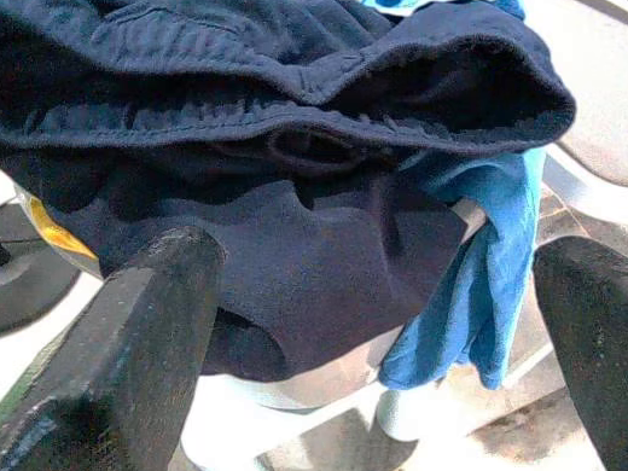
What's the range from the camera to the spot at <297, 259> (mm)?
176

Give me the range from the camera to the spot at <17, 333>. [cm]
85.7

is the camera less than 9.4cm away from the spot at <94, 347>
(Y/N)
Y

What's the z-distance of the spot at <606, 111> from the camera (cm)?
53.7

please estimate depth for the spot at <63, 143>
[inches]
7.0

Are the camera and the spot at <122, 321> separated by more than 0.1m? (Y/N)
N

